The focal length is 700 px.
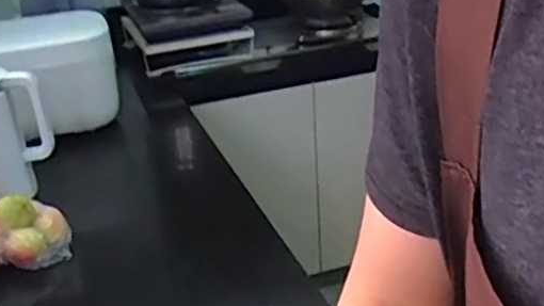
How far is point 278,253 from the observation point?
7.217ft

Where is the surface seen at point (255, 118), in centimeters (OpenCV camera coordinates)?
(-4.4, -8.9, 186.3)

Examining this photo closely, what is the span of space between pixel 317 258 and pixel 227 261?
268mm

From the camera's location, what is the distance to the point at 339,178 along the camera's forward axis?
2063mm

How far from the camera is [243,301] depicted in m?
2.086

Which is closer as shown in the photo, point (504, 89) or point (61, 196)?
point (504, 89)

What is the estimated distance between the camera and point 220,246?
2056 millimetres

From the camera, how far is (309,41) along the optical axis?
6.601 ft

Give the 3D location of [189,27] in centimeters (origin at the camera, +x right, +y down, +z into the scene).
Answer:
(-21.4, -32.5, 183.3)

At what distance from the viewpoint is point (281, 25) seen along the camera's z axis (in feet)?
6.432

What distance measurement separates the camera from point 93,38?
1.440 metres

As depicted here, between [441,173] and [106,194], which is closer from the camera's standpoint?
[441,173]

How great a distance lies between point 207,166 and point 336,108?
1.360ft

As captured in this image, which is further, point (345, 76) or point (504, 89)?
point (345, 76)

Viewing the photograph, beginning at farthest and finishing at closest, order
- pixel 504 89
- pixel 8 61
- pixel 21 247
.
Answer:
pixel 8 61 → pixel 21 247 → pixel 504 89

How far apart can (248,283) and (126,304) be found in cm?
47.5

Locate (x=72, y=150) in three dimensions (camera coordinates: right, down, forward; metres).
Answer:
(-0.441, -0.004, 1.546)

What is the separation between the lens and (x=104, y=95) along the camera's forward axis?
1.479 metres

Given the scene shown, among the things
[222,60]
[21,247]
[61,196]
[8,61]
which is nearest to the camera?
[21,247]

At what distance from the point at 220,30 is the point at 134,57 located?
0.258 metres

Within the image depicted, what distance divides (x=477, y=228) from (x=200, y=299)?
1.731 m

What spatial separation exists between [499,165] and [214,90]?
1.543m

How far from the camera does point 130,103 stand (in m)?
1.833
